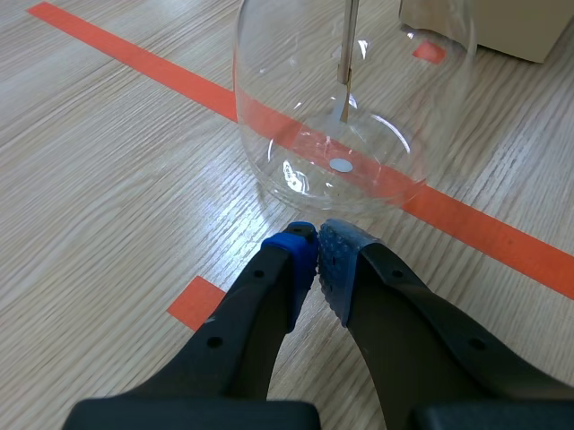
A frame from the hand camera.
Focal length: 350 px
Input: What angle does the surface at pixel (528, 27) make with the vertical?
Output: 1 degree
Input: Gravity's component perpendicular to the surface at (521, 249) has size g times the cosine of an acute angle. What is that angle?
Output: 0 degrees
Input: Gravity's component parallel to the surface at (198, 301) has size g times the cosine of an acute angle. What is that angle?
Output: 89 degrees
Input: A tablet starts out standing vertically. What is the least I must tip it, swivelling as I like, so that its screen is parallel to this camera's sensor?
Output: 56 degrees
